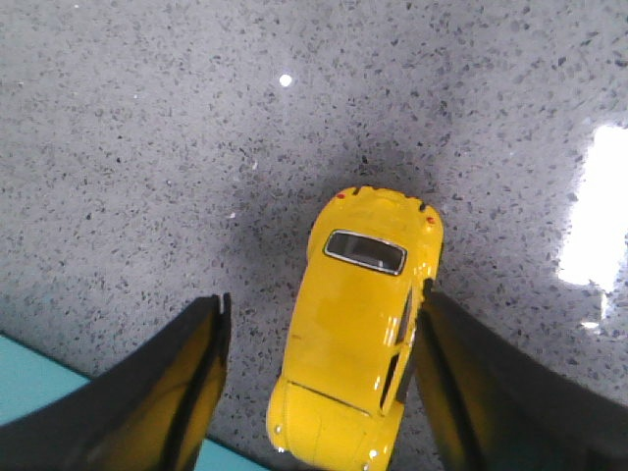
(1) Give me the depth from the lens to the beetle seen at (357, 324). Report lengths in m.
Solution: approx. 0.152 metres
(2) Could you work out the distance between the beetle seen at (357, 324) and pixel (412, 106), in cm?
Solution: approx. 8.7 centimetres
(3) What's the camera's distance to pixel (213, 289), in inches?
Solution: approx. 8.5 inches
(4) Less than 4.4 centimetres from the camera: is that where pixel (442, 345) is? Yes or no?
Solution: no
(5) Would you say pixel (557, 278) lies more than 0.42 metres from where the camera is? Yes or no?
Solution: no
